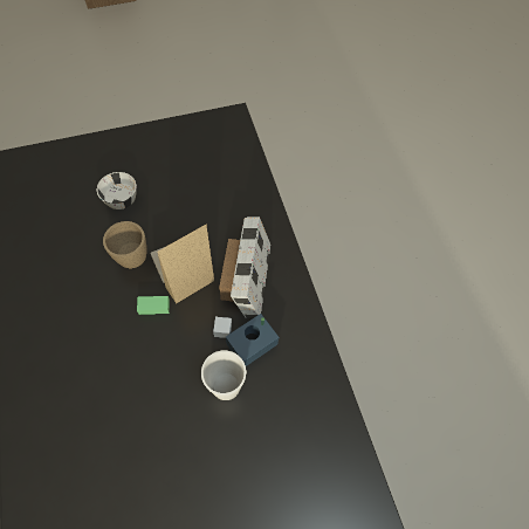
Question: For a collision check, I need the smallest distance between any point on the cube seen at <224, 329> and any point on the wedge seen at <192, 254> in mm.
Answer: 78 millimeters

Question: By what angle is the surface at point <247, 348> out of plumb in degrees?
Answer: 89°

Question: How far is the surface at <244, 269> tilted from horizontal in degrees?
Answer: 14°

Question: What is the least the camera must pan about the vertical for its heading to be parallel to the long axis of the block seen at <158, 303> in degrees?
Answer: 82°

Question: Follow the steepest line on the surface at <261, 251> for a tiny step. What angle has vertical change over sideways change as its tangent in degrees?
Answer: 74°

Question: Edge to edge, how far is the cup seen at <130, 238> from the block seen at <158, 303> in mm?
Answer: 71 millimeters

